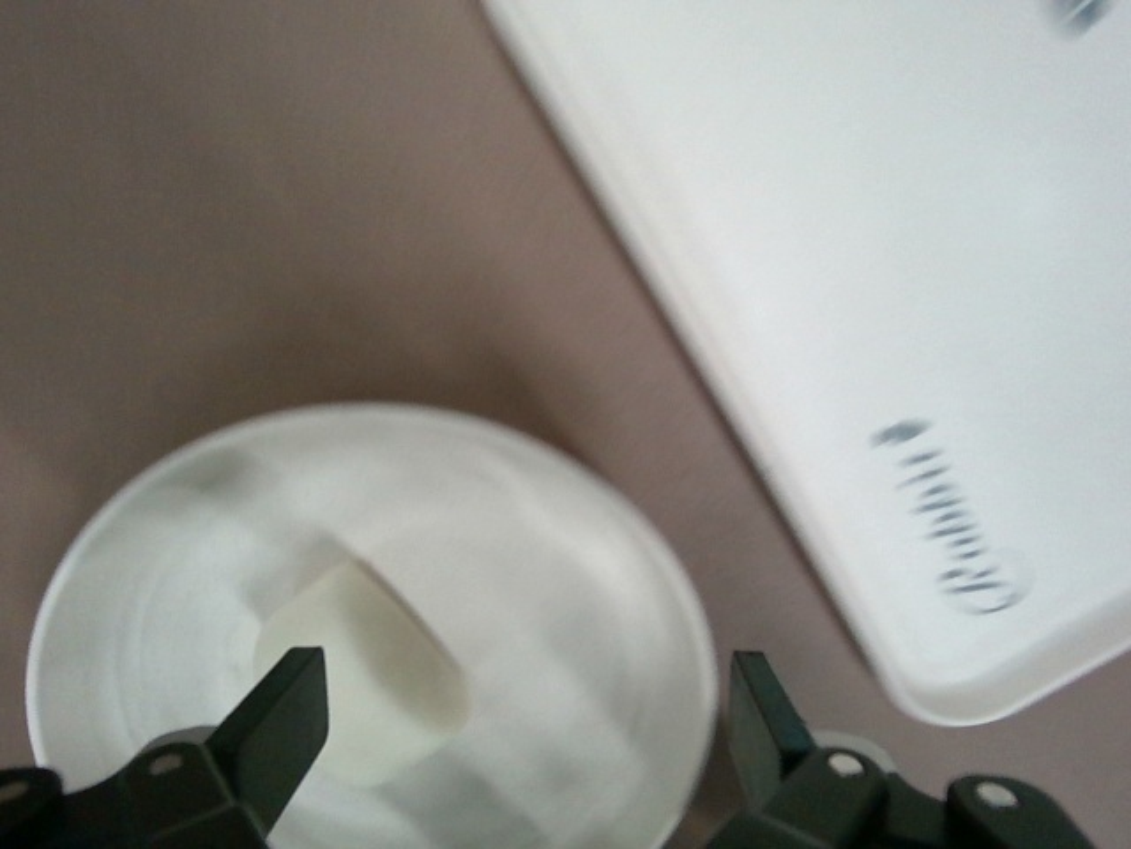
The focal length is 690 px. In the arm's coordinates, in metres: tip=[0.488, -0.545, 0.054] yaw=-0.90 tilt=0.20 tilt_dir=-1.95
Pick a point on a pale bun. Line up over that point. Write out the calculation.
Pale bun: at (370, 681)
Going straight down, the gripper lands at: (521, 587)
Offset right in the image ~ -0.050 m
Offset up in the image ~ -0.031 m
Image right, in the arm's axes = (cos(yaw), sin(yaw)) = (cos(-0.90), sin(-0.90)) = (0.622, -0.783)
Image up, in the arm's axes = (-sin(yaw), cos(yaw)) = (0.783, 0.622)
Move = offset right * image right + offset up * image up = -0.050 * (0.622, -0.783) + (-0.031) * (0.783, 0.622) = (-0.055, 0.020) m
New position = tip + move = (0.488, -0.545) + (-0.055, 0.020) = (0.433, -0.525) m
Length of the move = sqrt((-0.055)**2 + 0.020**2) = 0.059 m
Already lined up (within 0.02 m)? 0.059 >= 0.02, so no
